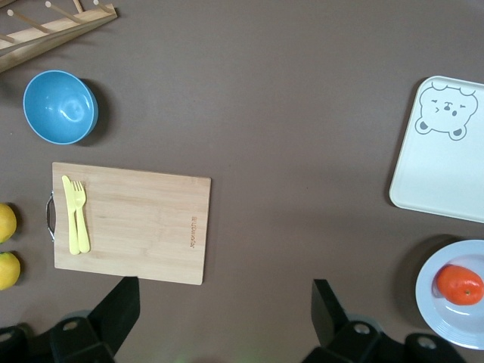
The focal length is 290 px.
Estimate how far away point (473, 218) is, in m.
0.613
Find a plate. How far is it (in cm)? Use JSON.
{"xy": [459, 324], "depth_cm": 65.1}
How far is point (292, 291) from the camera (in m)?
0.651
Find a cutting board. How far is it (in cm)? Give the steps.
Location: (147, 218)
Edges: (55, 216), (206, 231)
Apparent size = √((206 − 55)² + (231 − 216)²) = 152 px
Physical size ≈ 32.5 cm
Distance = focal length × physical size ÷ apparent size = 290 × 32.5 ÷ 152 = 62.0 cm
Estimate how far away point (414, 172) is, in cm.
59.6
